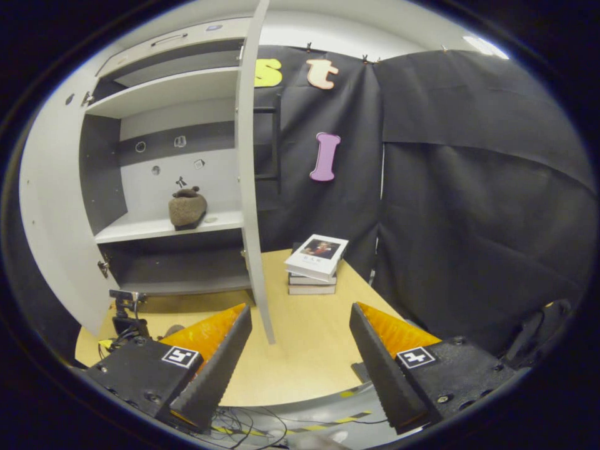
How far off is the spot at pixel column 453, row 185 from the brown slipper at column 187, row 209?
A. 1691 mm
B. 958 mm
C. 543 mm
B
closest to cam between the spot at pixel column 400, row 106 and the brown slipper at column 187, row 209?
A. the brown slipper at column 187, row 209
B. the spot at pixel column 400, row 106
A
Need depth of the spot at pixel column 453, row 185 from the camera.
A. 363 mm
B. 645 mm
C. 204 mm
B
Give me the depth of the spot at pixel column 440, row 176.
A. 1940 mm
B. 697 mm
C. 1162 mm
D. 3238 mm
B
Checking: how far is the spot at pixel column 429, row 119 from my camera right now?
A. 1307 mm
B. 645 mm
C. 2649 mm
B
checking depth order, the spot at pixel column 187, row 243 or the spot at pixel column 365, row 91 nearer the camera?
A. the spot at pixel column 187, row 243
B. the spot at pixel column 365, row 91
A
